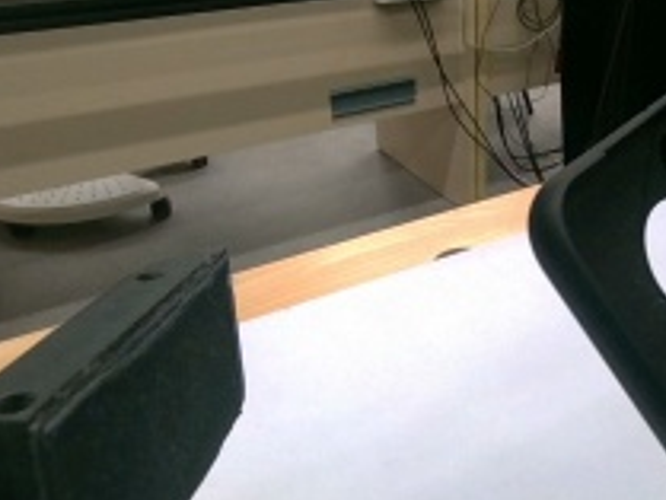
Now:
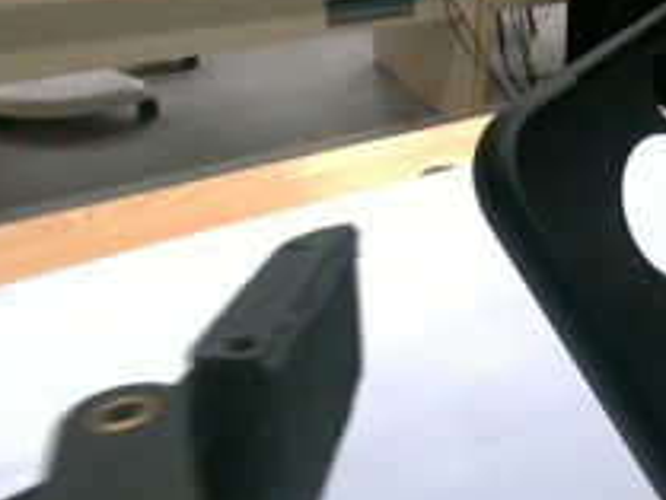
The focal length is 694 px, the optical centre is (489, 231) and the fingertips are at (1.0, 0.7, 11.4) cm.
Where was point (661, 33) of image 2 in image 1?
out of view
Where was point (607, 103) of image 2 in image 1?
[628, 173]
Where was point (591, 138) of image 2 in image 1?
[617, 201]
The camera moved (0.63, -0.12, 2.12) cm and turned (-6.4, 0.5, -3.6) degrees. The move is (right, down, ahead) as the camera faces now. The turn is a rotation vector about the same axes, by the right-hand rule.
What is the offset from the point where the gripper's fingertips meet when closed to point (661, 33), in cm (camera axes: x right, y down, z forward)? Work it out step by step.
In image 1: out of view, so can't triangulate
Depth by eye ≈ 13.7 cm
Right of the camera = (x − centre x) × depth ÷ focal length = (661 − 489) × 13.7 ÷ 694 = 3.4 cm
Down from the camera = (y − centre y) × depth ÷ focal length = (33 − 231) × 13.7 ÷ 694 = -3.9 cm
Offset = (right, down, depth) − fingertips = (3.4, -3.9, 13.7) − (1.0, 0.7, 11.4) = (2.4, -4.6, 2.3) cm
If I closed now, would that point be between the fingertips? no
